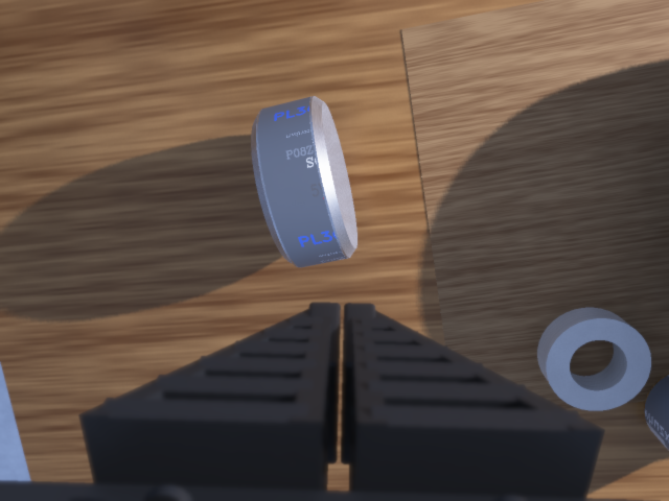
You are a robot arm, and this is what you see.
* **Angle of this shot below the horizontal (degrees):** 76°
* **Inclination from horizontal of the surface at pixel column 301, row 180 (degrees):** 7°
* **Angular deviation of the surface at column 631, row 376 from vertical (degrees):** 90°
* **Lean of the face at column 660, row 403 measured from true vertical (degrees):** 0°
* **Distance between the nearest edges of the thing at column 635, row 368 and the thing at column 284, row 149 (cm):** 13.0 centimetres
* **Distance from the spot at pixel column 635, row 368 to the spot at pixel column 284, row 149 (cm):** 23.7 centimetres
